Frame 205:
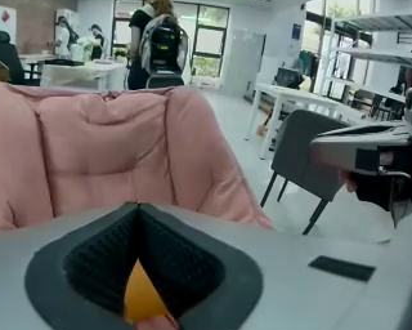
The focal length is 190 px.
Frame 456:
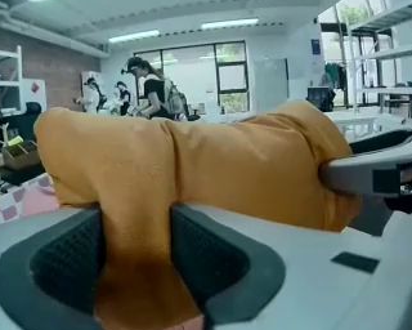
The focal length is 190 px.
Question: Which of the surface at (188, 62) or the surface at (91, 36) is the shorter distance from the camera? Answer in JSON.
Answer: {"result": "surface at (91, 36)"}

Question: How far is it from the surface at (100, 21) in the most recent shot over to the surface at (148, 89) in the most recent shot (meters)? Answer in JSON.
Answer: {"result_m": 3.03}

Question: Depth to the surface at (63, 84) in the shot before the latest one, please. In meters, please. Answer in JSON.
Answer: {"result_m": 1.19}

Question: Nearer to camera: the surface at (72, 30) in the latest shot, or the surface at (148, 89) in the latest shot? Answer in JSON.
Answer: {"result": "surface at (148, 89) in the latest shot"}

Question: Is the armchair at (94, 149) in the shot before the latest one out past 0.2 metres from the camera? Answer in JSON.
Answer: {"result": true}

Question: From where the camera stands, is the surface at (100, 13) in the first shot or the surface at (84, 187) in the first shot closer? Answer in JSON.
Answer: {"result": "surface at (84, 187) in the first shot"}

